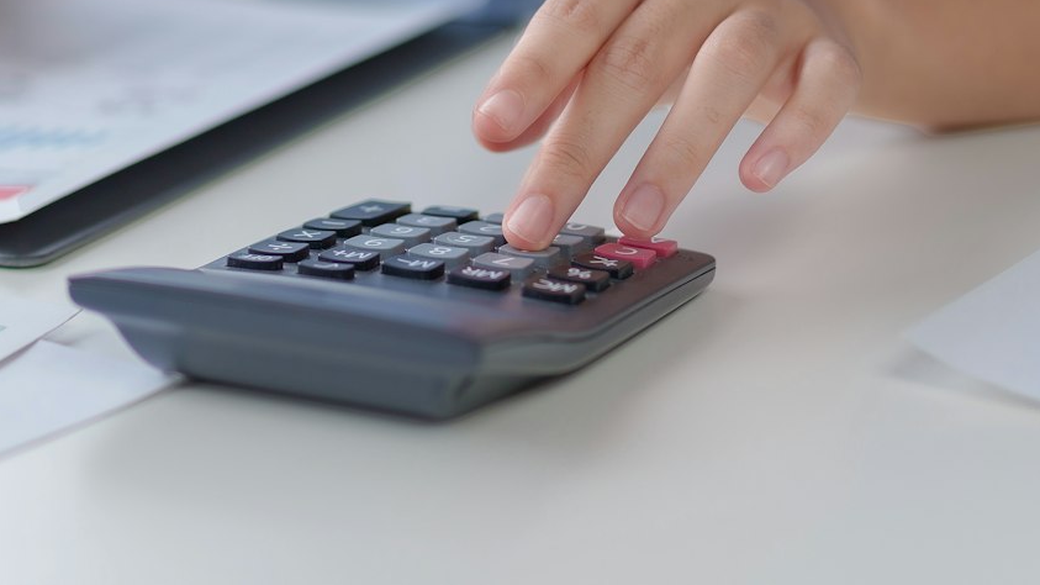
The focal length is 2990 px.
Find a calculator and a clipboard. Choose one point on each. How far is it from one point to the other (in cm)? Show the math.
Calculator: pixel (396, 304), depth ≈ 71.4 cm
Clipboard: pixel (68, 210), depth ≈ 85.6 cm
Difference across the image ≈ 8.6 cm
Depth difference = 85.6 - 71.4 = 14.2 cm
Total distance = sqrt(difference across the image^2 + depth difference^2) = sqrt(8.6^2 + 14.2^2) = 16.6 cm
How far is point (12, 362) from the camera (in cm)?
75.6
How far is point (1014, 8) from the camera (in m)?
0.928
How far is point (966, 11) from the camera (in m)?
0.916
